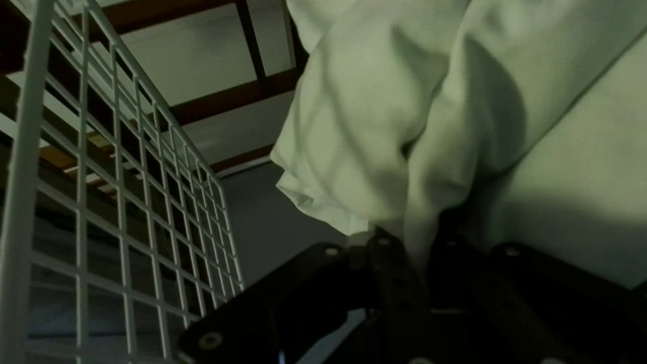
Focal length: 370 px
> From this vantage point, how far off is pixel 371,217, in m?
Roughly 0.139 m.
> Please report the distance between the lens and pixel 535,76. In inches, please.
4.5 in from the camera.
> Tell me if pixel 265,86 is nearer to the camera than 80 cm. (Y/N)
N
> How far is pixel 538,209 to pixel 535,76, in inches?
That's roughly 1.6 in.
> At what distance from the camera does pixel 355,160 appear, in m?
About 0.139 m.
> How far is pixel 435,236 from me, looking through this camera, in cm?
Close to 12.7 cm.
